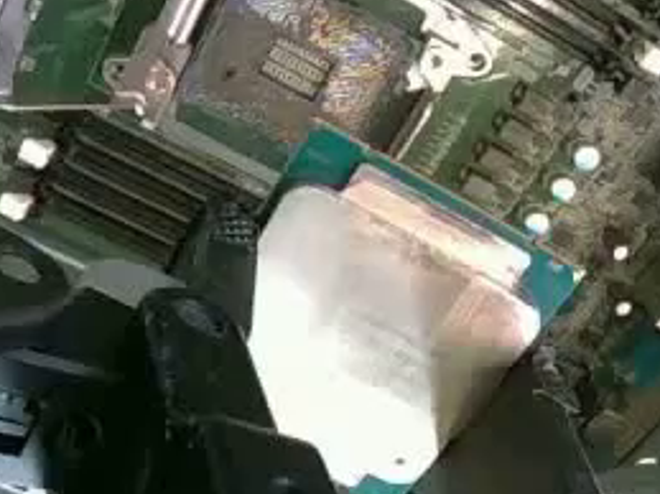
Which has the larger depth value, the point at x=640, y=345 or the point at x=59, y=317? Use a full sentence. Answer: Comparing how far the point at x=640, y=345 and the point at x=59, y=317 are from the camera, the farther is the point at x=640, y=345.
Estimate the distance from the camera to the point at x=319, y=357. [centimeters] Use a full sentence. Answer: The estimated depth of the point at x=319, y=357 from the camera is 15 cm.
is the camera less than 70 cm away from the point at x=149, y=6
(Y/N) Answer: Y
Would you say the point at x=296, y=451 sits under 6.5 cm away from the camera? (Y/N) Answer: N
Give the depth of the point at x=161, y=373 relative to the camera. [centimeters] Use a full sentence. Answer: From the viewpoint of this photo, the point at x=161, y=373 is 10 cm away.
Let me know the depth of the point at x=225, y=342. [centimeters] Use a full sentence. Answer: Relative to the camera, the point at x=225, y=342 sits at a depth of 11 cm.
